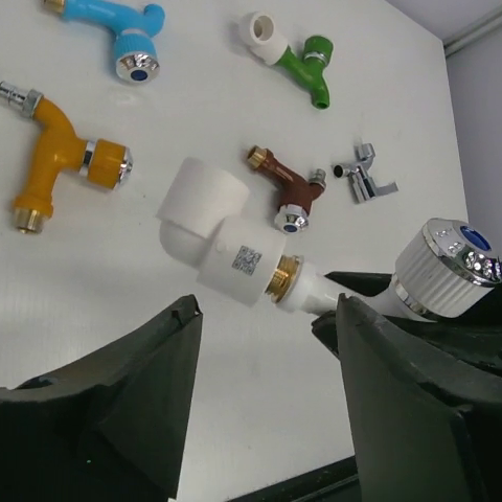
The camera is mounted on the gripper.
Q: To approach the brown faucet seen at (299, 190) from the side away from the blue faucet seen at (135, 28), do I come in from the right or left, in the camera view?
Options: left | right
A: right
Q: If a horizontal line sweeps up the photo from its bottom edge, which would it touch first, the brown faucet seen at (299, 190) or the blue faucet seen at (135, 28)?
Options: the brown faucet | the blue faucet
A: the brown faucet
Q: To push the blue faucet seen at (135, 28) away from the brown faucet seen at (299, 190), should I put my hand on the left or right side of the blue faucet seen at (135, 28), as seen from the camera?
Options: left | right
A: right
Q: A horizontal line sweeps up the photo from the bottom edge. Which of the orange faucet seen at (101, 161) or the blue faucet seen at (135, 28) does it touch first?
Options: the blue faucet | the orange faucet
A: the orange faucet
